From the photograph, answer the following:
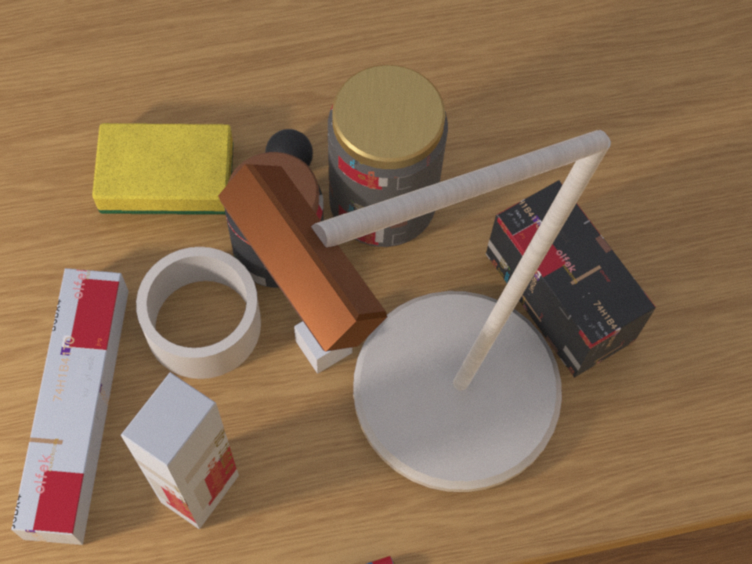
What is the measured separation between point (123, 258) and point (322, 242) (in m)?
0.482

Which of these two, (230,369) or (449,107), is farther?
(449,107)

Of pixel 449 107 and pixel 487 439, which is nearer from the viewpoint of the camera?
pixel 487 439

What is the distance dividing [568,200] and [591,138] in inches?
2.35

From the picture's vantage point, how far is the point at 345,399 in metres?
0.930

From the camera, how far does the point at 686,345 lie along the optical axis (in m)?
0.956

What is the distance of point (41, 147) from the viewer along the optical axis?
1.013m

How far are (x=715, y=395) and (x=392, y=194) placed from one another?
301 mm

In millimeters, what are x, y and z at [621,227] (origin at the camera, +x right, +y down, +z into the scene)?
(205, -45, 997)

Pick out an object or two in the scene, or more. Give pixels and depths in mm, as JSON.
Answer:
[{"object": "sponge", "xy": [162, 168], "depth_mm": 974}]

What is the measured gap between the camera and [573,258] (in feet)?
2.964

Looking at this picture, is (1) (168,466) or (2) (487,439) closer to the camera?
(1) (168,466)

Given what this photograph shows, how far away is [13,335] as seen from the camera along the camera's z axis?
0.944 metres

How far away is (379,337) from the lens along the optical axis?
3.059ft

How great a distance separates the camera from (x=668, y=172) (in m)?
1.019

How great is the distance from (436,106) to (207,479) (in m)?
0.313

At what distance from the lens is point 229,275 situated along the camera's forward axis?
941 mm

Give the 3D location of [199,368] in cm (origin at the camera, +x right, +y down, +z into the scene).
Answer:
(-13.5, 6.6, 91.2)
